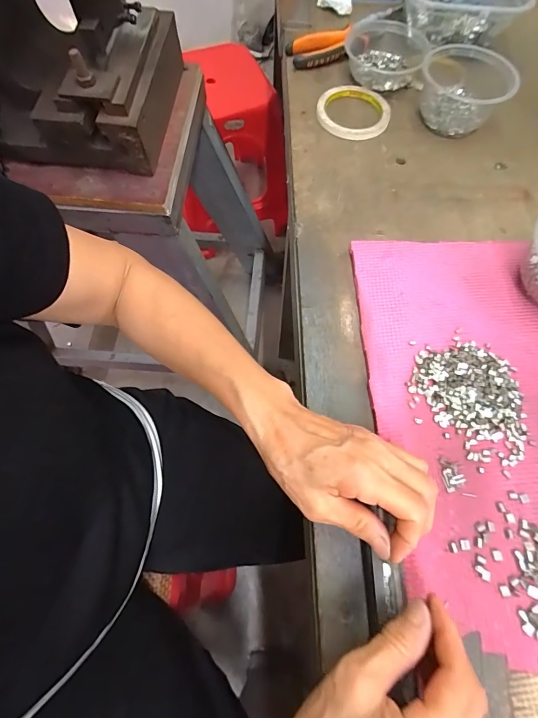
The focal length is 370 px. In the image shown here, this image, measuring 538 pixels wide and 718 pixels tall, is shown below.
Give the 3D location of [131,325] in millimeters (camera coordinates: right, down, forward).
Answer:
(-125, -32, 335)

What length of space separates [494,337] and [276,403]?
0.759ft

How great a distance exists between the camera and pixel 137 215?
0.480 metres

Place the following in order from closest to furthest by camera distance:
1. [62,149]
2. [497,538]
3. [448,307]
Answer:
[497,538]
[448,307]
[62,149]

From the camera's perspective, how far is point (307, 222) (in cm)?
41.1

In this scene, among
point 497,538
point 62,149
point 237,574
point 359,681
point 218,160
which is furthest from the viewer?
point 237,574

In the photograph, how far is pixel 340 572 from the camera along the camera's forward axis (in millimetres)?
303

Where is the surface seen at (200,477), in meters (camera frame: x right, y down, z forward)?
(-0.083, 0.140, 0.469)

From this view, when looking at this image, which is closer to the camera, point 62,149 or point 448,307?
point 448,307

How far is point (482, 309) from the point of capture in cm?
36.2

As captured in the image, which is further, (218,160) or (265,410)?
(218,160)

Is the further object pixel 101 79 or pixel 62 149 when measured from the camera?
pixel 62 149

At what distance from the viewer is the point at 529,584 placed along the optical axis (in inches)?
11.28

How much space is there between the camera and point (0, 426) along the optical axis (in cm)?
23.0

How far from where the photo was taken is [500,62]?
1.392ft

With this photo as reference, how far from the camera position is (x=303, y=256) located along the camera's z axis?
15.70 inches

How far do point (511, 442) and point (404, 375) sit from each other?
10.1 cm

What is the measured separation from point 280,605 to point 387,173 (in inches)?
36.16

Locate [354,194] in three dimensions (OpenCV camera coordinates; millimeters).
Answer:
(103, -197, 416)

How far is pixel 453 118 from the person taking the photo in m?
0.447

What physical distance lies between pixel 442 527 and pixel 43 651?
0.329m

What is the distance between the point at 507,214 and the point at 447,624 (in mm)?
414

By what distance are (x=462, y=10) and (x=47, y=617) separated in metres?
0.807
